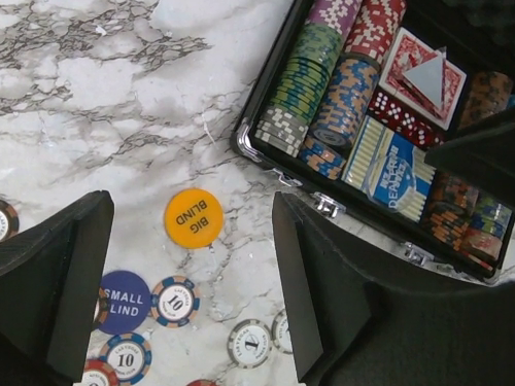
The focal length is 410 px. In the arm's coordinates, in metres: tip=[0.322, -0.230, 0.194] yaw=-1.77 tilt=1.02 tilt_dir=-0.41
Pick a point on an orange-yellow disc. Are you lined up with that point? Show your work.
Orange-yellow disc: at (193, 213)
Spot straight below the gripper: (129, 199)
Gap right in the image ~ 0.051 m
Gap up in the image ~ -0.011 m
Image right, in the arm's axes = (cos(yaw), sin(yaw)) = (cos(-1.77), sin(-1.77)) = (-0.198, -0.980)
Image up, in the arm's axes = (-sin(yaw), cos(yaw)) = (0.980, -0.198)
Move = gap right * image right + gap up * image up = 0.051 * (-0.198, -0.980) + (-0.011) * (0.980, -0.198) = (-0.021, -0.048) m
New position = tip + move = (0.322, -0.230) + (-0.021, -0.048) = (0.301, -0.278) m
Distance to move = sqrt((-0.021)**2 + (-0.048)**2) = 0.052 m
Lined up (within 0.02 m)? 0.052 >= 0.02, so no
